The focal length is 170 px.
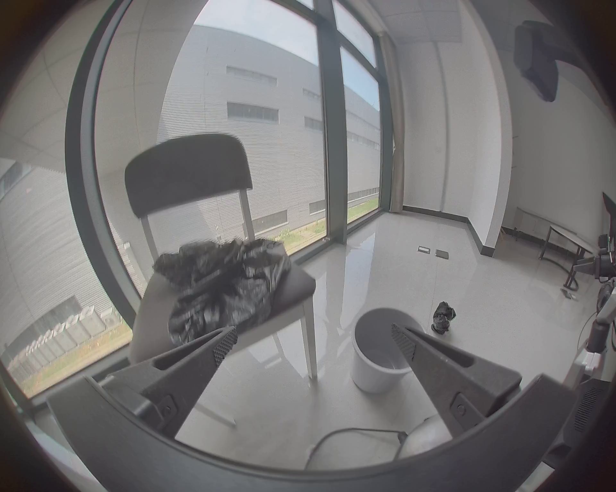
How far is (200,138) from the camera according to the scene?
0.39 m

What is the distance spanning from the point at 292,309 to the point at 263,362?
0.46 metres

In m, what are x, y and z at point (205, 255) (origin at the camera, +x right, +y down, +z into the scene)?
(-0.200, 0.017, 0.294)

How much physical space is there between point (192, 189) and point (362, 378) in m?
0.76

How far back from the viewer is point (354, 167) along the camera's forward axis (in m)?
1.65

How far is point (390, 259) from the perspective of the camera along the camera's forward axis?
120.6 centimetres

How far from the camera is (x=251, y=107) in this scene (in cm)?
73.6

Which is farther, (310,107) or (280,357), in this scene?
(310,107)

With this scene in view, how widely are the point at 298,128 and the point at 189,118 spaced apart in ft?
2.37

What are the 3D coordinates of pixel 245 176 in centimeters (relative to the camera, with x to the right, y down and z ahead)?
(-20.7, -23.4, 51.4)

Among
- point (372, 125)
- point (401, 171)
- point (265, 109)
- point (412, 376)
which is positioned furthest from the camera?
point (401, 171)

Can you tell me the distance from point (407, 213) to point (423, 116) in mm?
1570

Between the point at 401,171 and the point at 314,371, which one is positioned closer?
the point at 314,371

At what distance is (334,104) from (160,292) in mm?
1515

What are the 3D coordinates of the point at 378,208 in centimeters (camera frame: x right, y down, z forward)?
(113.0, -61.6, 248.9)

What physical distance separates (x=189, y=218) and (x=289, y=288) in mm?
652

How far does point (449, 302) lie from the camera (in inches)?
29.20

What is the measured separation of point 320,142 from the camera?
1212 millimetres

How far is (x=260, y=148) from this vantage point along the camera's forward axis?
0.86 meters

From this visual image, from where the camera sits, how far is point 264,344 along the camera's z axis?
2.084 ft

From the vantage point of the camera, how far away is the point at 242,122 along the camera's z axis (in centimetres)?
73.1

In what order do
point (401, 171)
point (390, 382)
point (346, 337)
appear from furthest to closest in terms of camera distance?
1. point (401, 171)
2. point (346, 337)
3. point (390, 382)

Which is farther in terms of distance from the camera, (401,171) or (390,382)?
(401,171)
